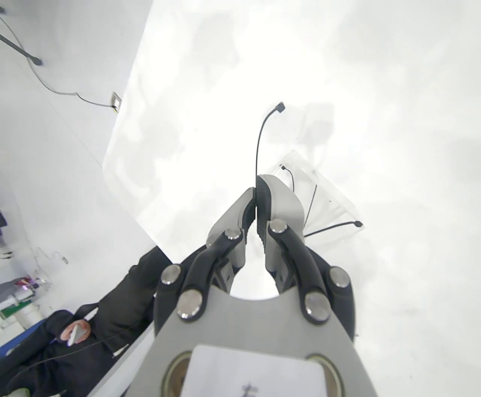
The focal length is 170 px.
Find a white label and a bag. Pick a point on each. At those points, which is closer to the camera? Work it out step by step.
White label: pixel (250, 370), depth ≈ 4.2 cm
Bag: pixel (327, 199), depth ≈ 18.7 cm
Compare the depths: 4.2 < 18.7
Closer: white label
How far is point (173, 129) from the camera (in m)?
0.24
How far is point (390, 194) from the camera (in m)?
0.16
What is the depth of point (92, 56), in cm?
113.6
